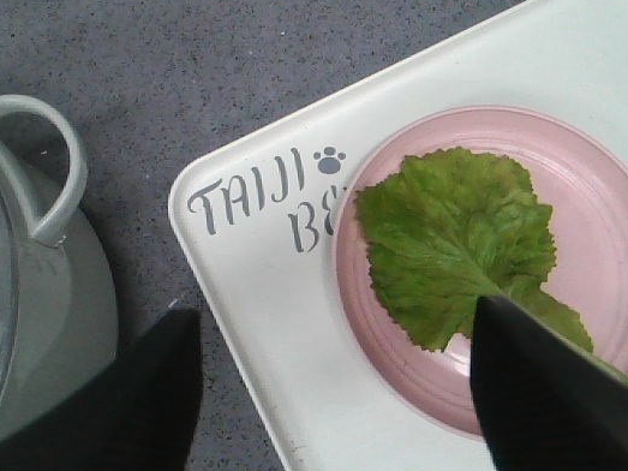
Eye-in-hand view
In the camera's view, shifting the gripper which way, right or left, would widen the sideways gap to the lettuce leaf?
left
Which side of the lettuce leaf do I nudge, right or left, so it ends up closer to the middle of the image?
right
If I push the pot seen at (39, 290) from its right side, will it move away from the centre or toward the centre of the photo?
away from the centre
